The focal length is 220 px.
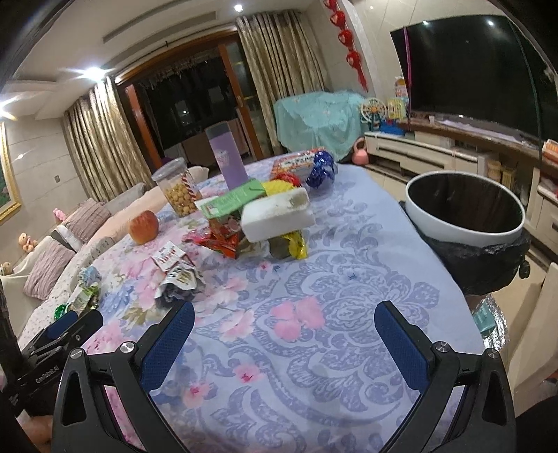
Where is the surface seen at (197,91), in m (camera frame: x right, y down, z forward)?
(-1.384, -2.369, 2.646)

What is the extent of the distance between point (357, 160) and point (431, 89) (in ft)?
3.296

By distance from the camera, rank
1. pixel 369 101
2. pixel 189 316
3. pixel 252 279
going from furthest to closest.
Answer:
1. pixel 369 101
2. pixel 252 279
3. pixel 189 316

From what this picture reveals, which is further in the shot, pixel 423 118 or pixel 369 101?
pixel 369 101

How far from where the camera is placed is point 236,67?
6.834 ft

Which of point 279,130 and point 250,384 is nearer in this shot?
point 250,384

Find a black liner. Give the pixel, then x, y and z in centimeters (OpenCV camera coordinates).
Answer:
[466, 213], at (33.6, -4.8, 28.7)

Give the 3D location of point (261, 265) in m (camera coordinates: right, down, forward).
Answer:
(-0.028, 0.034, 0.275)

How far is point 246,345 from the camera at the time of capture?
18.1 cm

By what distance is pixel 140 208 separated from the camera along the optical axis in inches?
60.88

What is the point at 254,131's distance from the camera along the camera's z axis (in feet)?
8.242

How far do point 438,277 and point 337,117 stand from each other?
195.8 centimetres

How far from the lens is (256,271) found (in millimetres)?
267

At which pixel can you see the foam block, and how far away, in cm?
(277,218), 22.6 cm

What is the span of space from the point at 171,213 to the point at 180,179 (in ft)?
0.472

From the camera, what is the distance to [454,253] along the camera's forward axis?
17.8 centimetres

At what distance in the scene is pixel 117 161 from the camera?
1.932 metres

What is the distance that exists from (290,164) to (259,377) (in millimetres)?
493

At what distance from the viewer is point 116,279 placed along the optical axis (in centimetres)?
36.6
